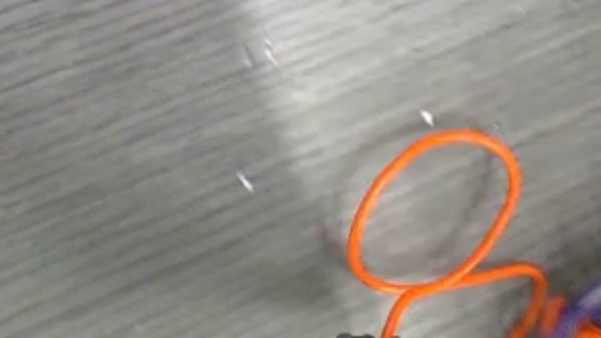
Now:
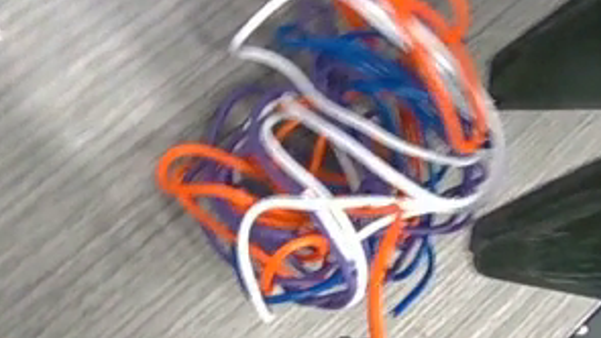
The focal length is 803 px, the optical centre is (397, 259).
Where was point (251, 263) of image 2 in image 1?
out of view
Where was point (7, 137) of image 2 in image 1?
[220, 289]
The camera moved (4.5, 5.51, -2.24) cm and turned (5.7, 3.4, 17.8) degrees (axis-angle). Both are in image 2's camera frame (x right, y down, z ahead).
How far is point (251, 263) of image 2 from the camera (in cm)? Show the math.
In image 1: out of view, so can't triangulate
Depth by eye ≈ 17.4 cm
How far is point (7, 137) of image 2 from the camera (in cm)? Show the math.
In image 1: (220, 289)
Lens distortion: small
With the camera's turn undone = (220, 289) rotated by (-5.7, -3.4, -17.8) degrees = (198, 431)
Parallax in y = 431 - 137 = 294 px
Pixels from centre = 431 - 259 = 172 px
Depth = (focal length × move down - pixels from centre × move ahead) / parallax = (803 × 5.51 - 172 × (-2.24)) / 294 = (4424.53 - (-385.28)) / 294 = 4809.81 / 294 = 16.4 cm
